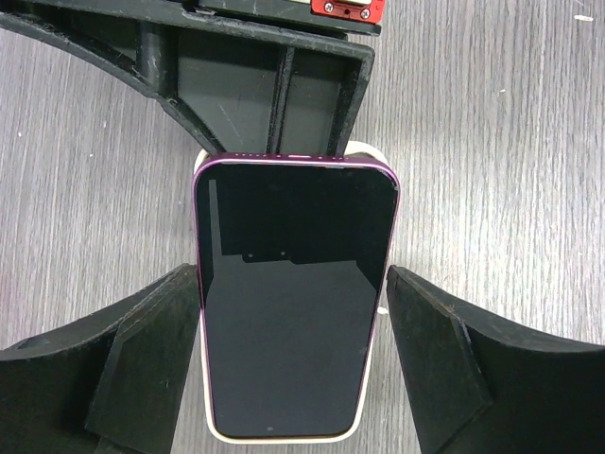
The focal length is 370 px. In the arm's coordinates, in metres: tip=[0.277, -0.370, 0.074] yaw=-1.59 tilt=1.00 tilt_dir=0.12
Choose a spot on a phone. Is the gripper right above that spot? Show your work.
Phone: at (295, 229)
Where the gripper would land: (295, 274)
Error right in the image ≈ 0.005 m
Error up in the image ≈ 0.016 m
Image right, in the arm's axes = (cos(yaw), sin(yaw)) = (cos(-1.59), sin(-1.59)) = (-0.019, -1.000)
Image up, in the arm's axes = (-sin(yaw), cos(yaw)) = (1.000, -0.019)
Move = error right × image right + error up × image up = 0.005 × (-0.019, -1.000) + 0.016 × (1.000, -0.019) = (0.016, -0.005) m
Target = tip + move = (0.277, -0.370) + (0.016, -0.005) = (0.293, -0.375) m
Distance to move = √(0.016² + (-0.005)²) = 0.017 m
Lined up (within 0.02 m)? 0.017 < 0.02, so yes
